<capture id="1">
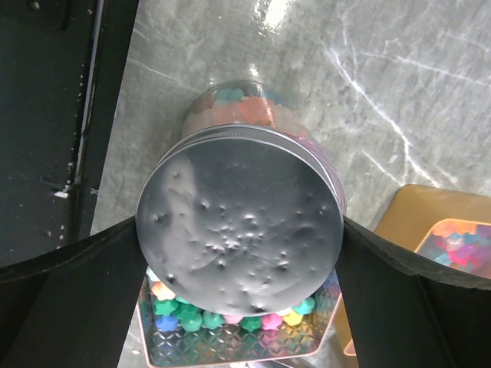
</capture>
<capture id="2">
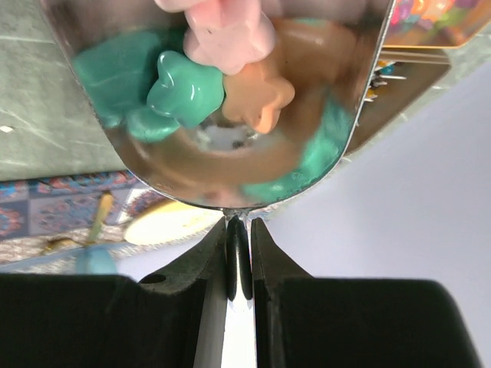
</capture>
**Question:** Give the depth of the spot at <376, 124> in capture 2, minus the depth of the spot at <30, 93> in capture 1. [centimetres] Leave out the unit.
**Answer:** 23.5

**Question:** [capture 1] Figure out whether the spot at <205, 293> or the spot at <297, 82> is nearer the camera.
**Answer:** spot at <205, 293>

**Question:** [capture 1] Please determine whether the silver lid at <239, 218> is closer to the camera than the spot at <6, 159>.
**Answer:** Yes.

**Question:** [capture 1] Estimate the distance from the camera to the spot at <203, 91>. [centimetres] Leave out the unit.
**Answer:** 20.4

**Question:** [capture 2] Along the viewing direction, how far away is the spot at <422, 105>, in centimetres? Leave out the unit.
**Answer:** 56.7

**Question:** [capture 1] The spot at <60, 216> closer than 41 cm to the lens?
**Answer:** Yes.

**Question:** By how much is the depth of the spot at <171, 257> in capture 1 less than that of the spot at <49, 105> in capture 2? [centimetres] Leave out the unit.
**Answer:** 11.9

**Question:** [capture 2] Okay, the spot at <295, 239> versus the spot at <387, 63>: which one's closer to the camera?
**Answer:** spot at <387, 63>

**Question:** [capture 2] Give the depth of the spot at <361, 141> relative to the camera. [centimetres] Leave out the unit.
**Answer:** 44.5

